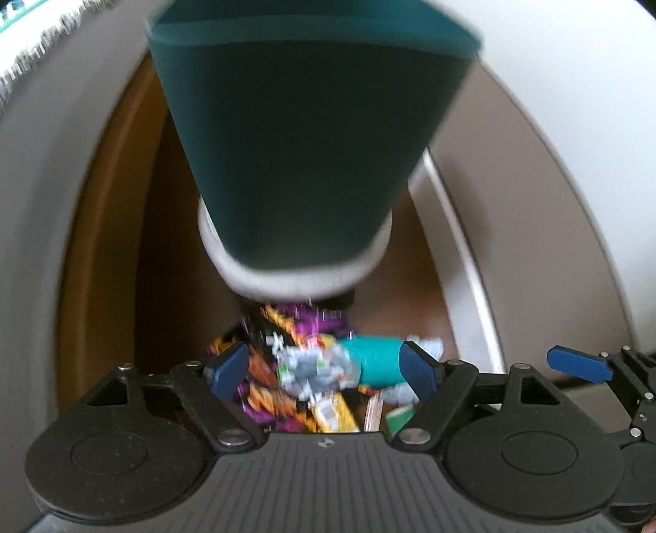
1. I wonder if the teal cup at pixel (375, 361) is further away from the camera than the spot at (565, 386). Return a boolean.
True
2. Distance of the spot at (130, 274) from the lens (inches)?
About 13.3 inches.
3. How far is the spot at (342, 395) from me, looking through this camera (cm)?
About 40.0 centimetres.
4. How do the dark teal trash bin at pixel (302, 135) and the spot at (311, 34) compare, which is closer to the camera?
The spot at (311, 34).
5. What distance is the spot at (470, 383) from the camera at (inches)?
About 3.1 inches.
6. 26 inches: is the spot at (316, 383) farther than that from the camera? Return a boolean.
False
